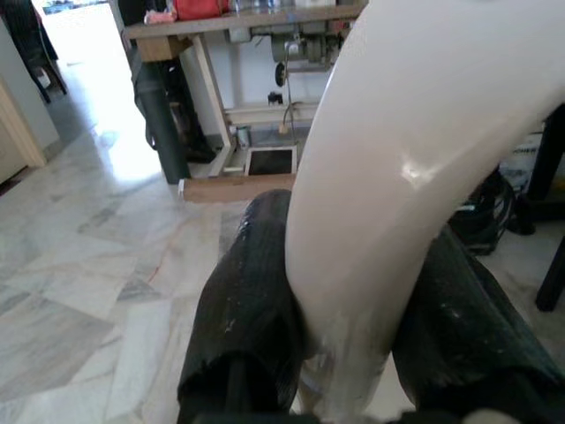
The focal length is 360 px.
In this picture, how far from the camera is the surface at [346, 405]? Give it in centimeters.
8.3 cm or so.
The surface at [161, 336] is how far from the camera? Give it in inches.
Roughly 39.9 in.
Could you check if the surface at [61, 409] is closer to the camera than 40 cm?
no
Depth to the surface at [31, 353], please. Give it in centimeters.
Close to 101.5 cm.
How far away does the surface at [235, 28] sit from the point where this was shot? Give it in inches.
Looks like 52.0 in.
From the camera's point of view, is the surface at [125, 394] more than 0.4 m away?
yes
